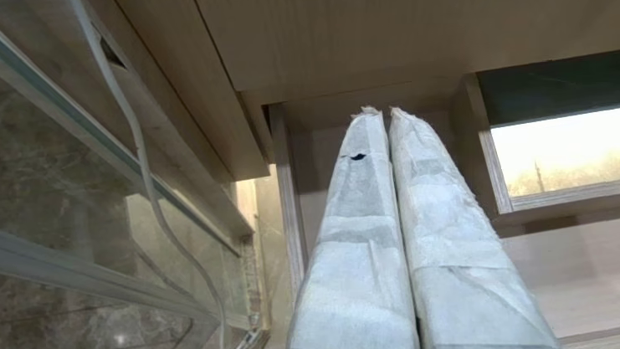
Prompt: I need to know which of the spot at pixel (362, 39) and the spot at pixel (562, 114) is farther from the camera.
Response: spot at pixel (562, 114)

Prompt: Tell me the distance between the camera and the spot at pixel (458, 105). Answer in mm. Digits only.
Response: 759

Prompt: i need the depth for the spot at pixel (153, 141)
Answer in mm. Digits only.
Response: 564

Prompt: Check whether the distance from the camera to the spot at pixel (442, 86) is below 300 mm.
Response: No.

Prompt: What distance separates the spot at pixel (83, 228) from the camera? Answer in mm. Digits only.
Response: 400

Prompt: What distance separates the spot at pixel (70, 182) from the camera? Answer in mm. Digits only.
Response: 399

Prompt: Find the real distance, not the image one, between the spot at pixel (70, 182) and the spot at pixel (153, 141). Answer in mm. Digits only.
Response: 170

